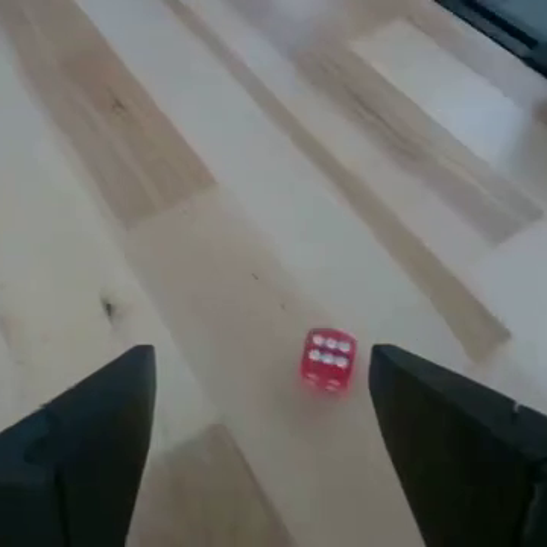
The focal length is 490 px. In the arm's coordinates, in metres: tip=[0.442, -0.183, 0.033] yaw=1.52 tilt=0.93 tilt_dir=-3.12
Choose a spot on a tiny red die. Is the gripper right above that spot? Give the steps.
Tiny red die: pixel (327, 362)
Spot straight below the gripper: (273, 417)
Error right in the image ≈ 0.016 m
Error up in the image ≈ 0.012 m
Image right, in the arm's axes = (cos(yaw), sin(yaw)) = (cos(1.52), sin(1.52)) = (0.051, 0.999)
Image up, in the arm's axes = (-sin(yaw), cos(yaw)) = (-0.999, 0.051)
Move = error right × image right + error up × image up = 0.016 × (0.051, 0.999) + 0.012 × (-0.999, 0.051) = (-0.011, 0.017) m
Target = tip + move = (0.442, -0.183) + (-0.011, 0.017) = (0.431, -0.166) m
Distance to move = √((-0.011)² + 0.017²) = 0.02025 m
Lined up (within 0.02 m)? 0.02025 ≥ 0.02, so no
